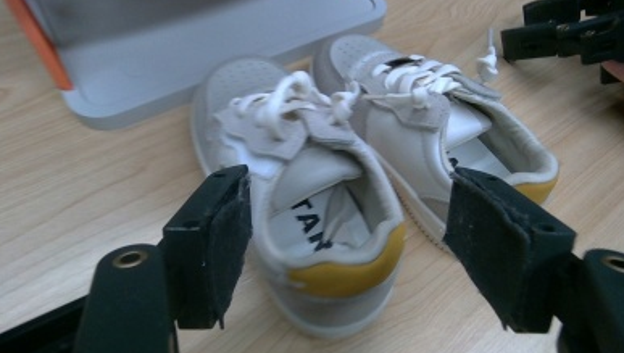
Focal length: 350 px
**Question:** How far apart are the point at (68, 157) and the low grey two-level shelf @ (191, 50) in real space, point to point?
A. 10.1 cm B. 7.1 cm
**Answer:** A

**Question:** How far apart are the point at (358, 116) and the point at (571, 282) in real space, point to point?
A. 4.1 cm B. 2.2 cm C. 7.4 cm D. 13.6 cm
**Answer:** D

**Question:** How far apart are the point at (518, 50) and the point at (416, 47) in real space, point to point?
A. 5.0 cm B. 3.3 cm C. 7.6 cm D. 11.5 cm
**Answer:** C

**Question:** How far apart are the point at (268, 297) and the point at (118, 307) in real space, point to point?
A. 2.6 cm B. 12.4 cm C. 1.2 cm D. 5.7 cm
**Answer:** B

